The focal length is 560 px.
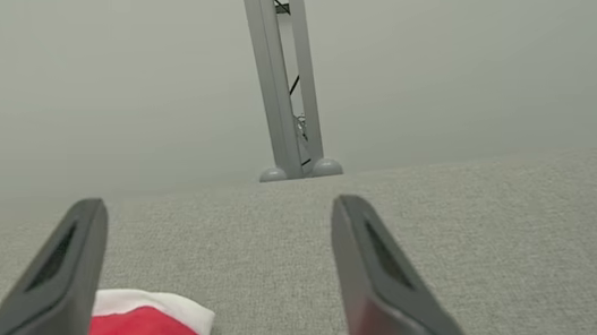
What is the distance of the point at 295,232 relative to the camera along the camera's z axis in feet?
1.221

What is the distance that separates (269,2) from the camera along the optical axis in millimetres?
674

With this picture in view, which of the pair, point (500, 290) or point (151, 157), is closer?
point (500, 290)

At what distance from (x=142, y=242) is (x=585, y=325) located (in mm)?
266

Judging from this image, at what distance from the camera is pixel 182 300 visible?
0.275m

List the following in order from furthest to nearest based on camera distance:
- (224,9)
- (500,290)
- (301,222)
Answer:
(224,9) > (301,222) > (500,290)

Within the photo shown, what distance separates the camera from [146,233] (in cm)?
40.0

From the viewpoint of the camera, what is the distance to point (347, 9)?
2.221 ft

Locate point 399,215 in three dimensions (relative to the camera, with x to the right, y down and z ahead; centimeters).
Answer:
(6.4, 3.1, 37.8)

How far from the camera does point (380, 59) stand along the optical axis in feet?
2.306

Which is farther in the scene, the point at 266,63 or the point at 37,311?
the point at 266,63

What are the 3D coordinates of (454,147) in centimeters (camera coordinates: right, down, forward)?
(19.5, -2.7, 75.0)

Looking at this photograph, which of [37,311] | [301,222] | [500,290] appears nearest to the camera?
[37,311]

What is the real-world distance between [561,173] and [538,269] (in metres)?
0.128

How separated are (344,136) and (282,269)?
0.439m

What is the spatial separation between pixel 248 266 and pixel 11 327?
0.274 metres

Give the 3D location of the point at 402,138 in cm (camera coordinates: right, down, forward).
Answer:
(13.1, -3.9, 75.0)

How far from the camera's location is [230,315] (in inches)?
11.76

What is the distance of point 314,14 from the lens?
2.235 ft

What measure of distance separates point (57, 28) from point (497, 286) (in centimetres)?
60.8

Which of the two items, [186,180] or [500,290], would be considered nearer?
[500,290]

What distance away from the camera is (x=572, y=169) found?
0.420 metres
